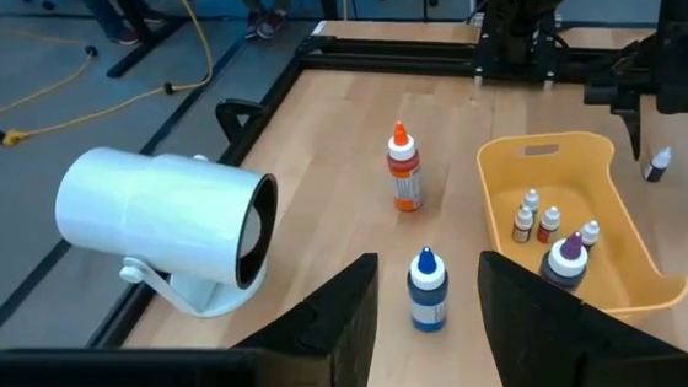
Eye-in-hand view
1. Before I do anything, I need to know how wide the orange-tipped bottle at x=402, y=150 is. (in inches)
Probably around 1.3 inches.
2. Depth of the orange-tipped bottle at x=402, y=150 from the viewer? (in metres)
0.413 metres or so.
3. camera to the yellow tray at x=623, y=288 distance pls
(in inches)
15.2 inches, roughly.
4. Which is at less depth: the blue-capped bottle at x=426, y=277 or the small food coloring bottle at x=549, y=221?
The blue-capped bottle is in front.
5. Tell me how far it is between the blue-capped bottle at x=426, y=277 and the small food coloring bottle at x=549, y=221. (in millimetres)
~165 millimetres
